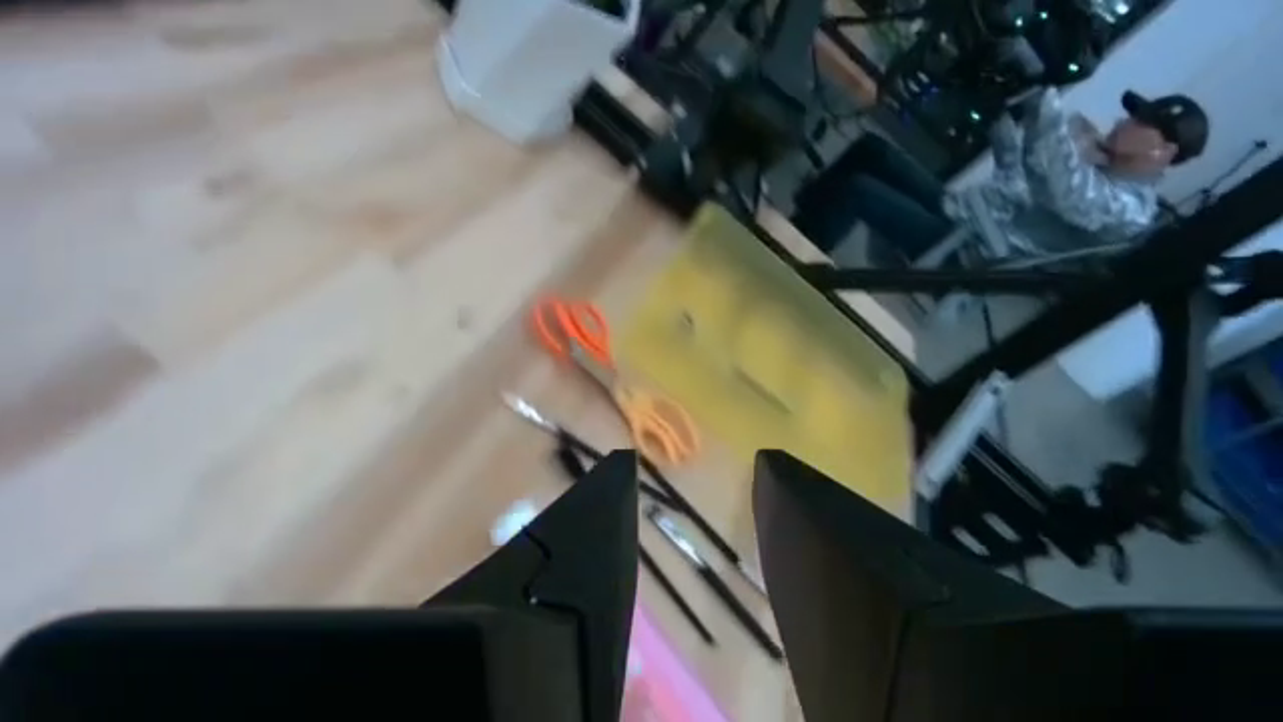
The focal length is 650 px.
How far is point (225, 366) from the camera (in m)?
0.325
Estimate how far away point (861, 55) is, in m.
1.848
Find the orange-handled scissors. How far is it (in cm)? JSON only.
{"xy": [572, 329], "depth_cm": 48.5}
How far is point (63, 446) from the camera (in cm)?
26.7
